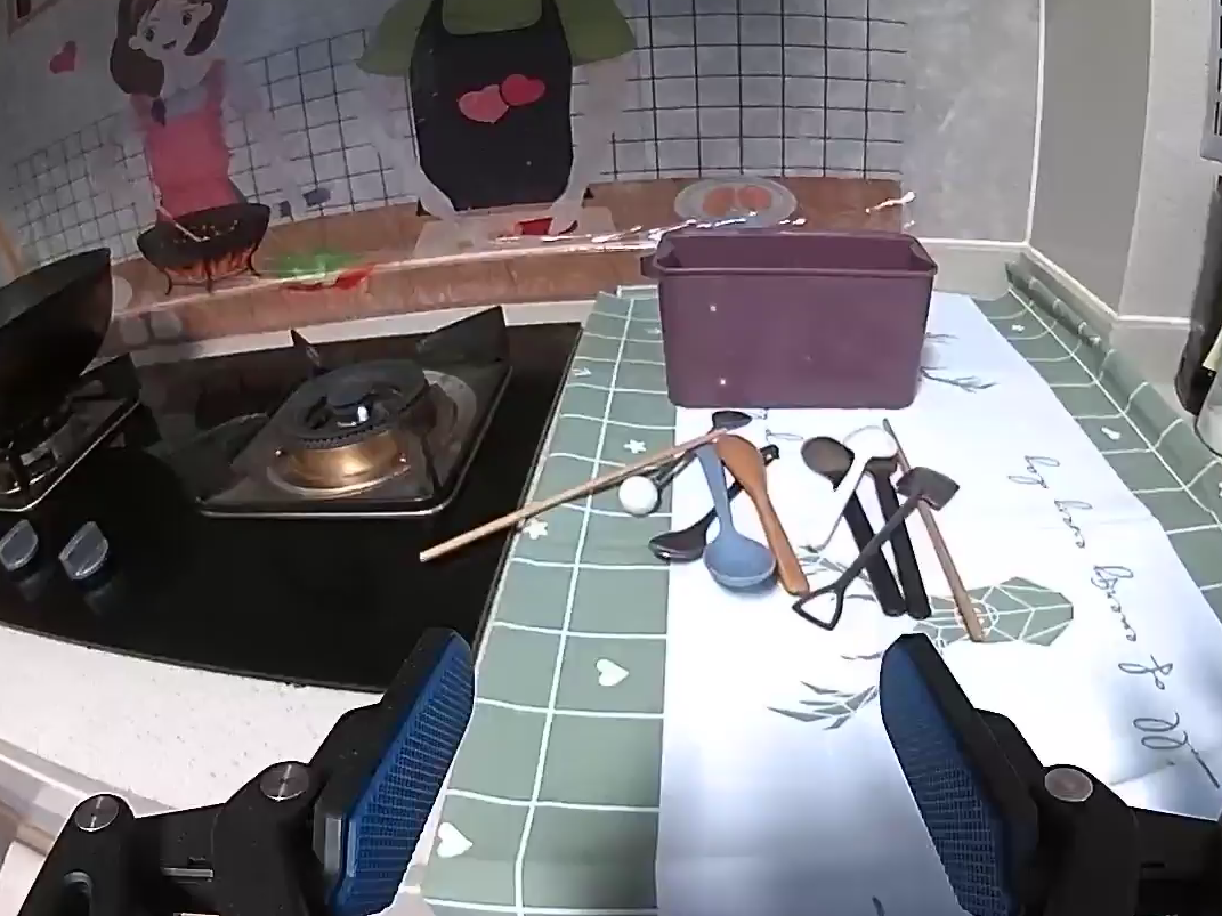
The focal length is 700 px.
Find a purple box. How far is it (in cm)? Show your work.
Position in the image: (775, 317)
Edges: (662, 317), (925, 319)
Span in pixels = √((925 − 662)² + (319 − 317)²) = 263 px
True span ≈ 18.0 cm
Distance from the camera = focal length × true span ÷ span in pixels = 700 × 18.0 ÷ 263 = 47.9 cm
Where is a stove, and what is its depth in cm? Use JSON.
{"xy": [243, 512], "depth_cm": 40.6}
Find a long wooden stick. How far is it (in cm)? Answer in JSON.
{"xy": [673, 451], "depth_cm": 43.6}
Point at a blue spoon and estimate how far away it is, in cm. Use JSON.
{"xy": [737, 559], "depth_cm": 35.8}
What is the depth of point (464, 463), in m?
0.442
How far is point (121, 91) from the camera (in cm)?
55.9
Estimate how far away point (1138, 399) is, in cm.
45.2
